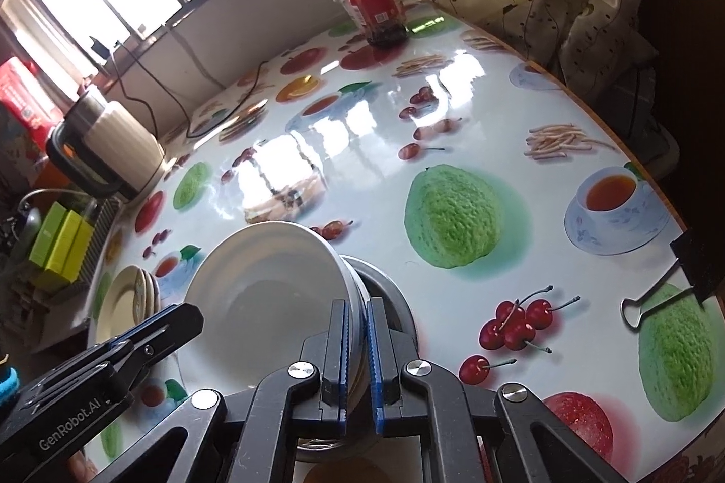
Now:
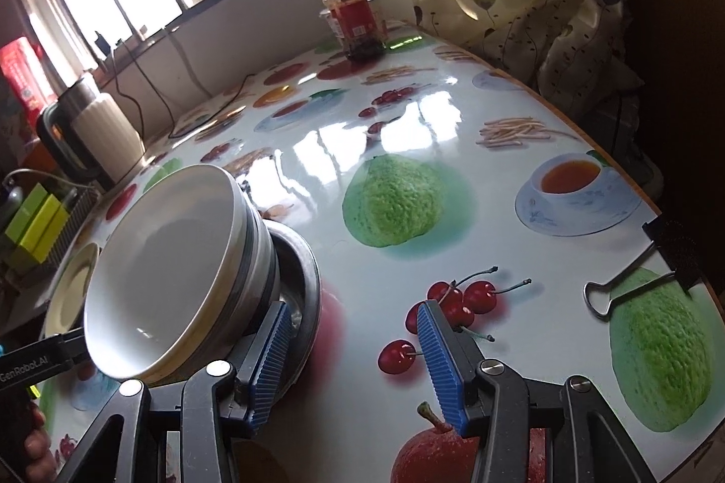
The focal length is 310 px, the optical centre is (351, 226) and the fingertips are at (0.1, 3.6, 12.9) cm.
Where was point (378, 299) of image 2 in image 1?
[453, 319]
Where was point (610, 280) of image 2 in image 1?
[642, 296]
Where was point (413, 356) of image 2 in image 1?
[487, 368]
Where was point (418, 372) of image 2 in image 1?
[492, 381]
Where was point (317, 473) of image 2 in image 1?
[415, 472]
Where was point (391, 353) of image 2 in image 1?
[470, 367]
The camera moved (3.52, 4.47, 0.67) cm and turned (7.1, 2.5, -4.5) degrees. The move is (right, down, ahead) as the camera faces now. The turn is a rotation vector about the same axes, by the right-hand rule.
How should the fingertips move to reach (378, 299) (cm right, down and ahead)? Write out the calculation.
In image 1: (453, 319)
Lens distortion: too large to triangulate
Depth ≈ 16.7 cm
Right of the camera = (x - centre x) × depth / focal length = (378 - 351) × 16.7 / 310 = 1.5 cm
Down from the camera = (y - centre y) × depth / focal length = (299 - 226) × 16.7 / 310 = 3.9 cm
Offset = (right, down, depth) - fingertips = (1.5, 3.9, 16.7) - (0.1, 3.6, 12.9) = (1.4, 0.3, 3.8) cm
Between the fingers? no
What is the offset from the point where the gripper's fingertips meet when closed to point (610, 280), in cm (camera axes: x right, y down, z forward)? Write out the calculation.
In image 1: (642, 296)
Lens distortion: too large to triangulate
Depth ≈ 11.9 cm
Right of the camera ≈ 13.7 cm
Down from the camera ≈ 2.9 cm
Offset = (right, down, depth) - fingertips = (13.7, 2.9, 11.9) - (0.1, 3.6, 12.9) = (13.6, -0.7, -1.0) cm
Between the fingers? no
